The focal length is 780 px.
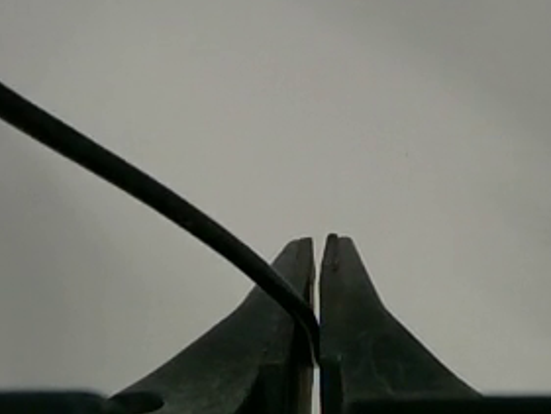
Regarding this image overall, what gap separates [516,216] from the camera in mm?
276

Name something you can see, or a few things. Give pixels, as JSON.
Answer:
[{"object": "thin dark cord", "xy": [10, 101]}]

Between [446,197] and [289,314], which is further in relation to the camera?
[446,197]

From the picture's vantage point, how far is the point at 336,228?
322 millimetres

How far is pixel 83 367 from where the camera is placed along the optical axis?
381mm

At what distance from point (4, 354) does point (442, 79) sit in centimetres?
26.3

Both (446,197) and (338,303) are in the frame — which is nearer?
(338,303)

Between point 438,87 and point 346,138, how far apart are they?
0.152ft

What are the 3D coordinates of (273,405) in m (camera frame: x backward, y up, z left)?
(-0.078, -0.019, 0.000)

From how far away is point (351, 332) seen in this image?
98 mm

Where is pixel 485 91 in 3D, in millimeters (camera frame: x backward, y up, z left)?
(-302, 46, -84)

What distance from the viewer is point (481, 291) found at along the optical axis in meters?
0.275

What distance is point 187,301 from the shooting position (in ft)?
1.168

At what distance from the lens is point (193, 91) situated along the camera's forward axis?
0.407 m

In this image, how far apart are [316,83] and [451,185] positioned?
93 millimetres

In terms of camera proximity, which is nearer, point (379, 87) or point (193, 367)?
point (193, 367)

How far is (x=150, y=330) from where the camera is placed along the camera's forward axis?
36.3 cm

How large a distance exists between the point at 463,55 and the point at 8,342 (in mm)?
274
